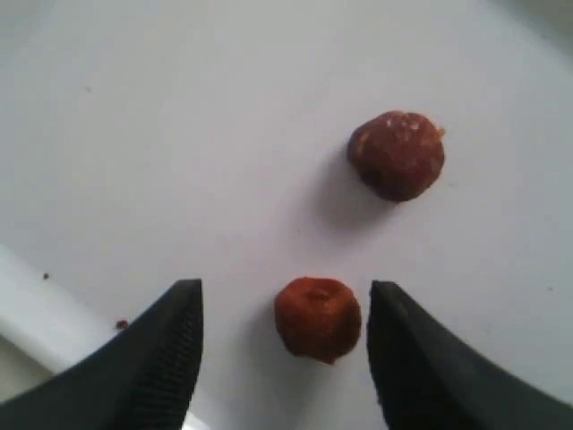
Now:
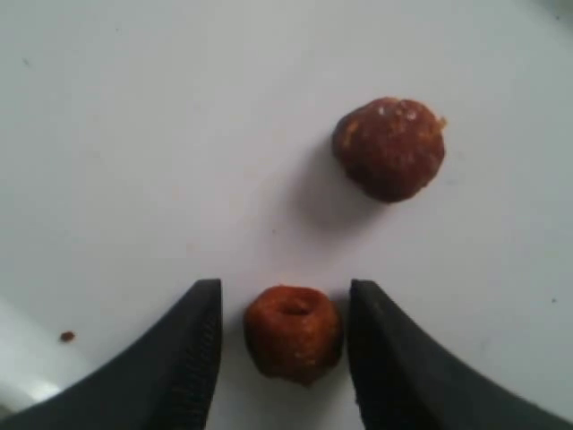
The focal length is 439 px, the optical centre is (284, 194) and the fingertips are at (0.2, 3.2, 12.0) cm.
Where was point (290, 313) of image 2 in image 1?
[314, 299]
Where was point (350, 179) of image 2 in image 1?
[363, 182]
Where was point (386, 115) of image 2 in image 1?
[393, 126]
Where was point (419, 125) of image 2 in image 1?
[421, 135]
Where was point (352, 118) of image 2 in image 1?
[364, 129]
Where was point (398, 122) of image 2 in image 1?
[404, 132]
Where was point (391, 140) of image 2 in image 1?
[398, 147]
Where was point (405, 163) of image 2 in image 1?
[410, 167]
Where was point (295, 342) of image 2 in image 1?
[318, 323]
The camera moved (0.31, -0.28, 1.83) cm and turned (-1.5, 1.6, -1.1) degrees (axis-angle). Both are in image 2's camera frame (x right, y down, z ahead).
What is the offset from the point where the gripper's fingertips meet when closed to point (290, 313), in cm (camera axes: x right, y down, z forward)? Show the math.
In image 1: (314, 299)
Lens distortion: small
Without the rotation = (314, 299) rotated by (1.5, -1.6, 1.1) degrees = (300, 287)
Parallax in y = 287 - 313 = -26 px
Pixels from centre = 287 - 194 = 93 px
Depth = (focal length * move down - pixels from centre * move ahead) / parallax = (439 * (-0.28) - 93 * 1.83) / (-26) = (-122.92 - 170.19) / (-26) = -293.11 / (-26) = 11.3 cm
Right of the camera = (x - centre x) * depth / focal length = (290 - 284) * 11.3 / 439 = 0.2 cm
Down from the camera = (y - centre y) * depth / focal length = (313 - 194) * 11.3 / 439 = 3.1 cm
From the fingertips = (right, down, depth) - fingertips = (0.2, 3.1, 11.3) - (0.2, 3.2, 12.0) = (0.0, -0.1, -0.7) cm
If I closed now, would that point be between the fingertips? yes
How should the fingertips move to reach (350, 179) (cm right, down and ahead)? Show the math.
In image 1: (363, 182)
Lens distortion: small
Without the rotation = (363, 182) rotated by (1.5, -1.6, 1.1) degrees = (351, 172)
Parallax in y = 172 - 179 = -7 px, too small to triangulate
Estimated depth ~ 11.9 cm
Right of the camera = (x - centre x) * depth / focal length = (350 - 284) * 11.9 / 439 = 1.8 cm
Down from the camera = (y - centre y) * depth / focal length = (179 - 194) * 11.9 / 439 = -0.4 cm
From the fingertips = (right, down, depth) - fingertips = (1.8, -0.4, 11.9) - (0.2, 3.2, 12.0) = (1.6, -3.6, -0.1) cm
If I closed now, would that point be between the fingertips? no
